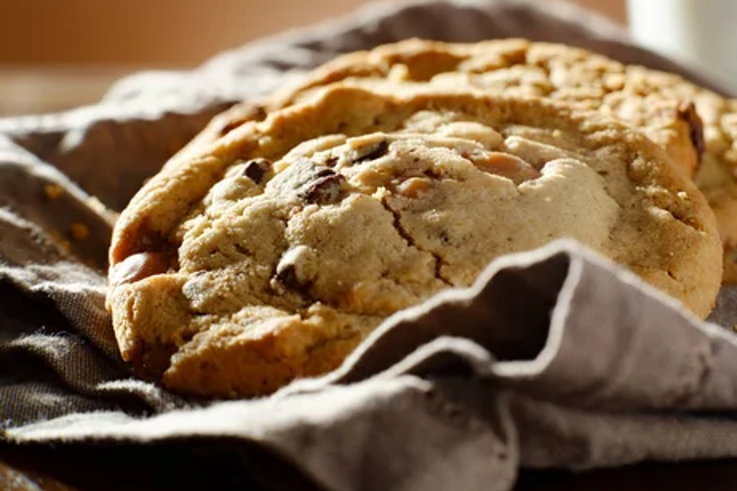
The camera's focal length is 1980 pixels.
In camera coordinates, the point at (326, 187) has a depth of 11.0 inches.
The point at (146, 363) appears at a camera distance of 10.6 inches.
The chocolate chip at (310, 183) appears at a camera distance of 11.1 inches.
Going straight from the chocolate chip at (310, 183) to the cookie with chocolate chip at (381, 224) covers 0.6 inches.
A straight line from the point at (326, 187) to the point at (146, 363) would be 1.4 inches long.
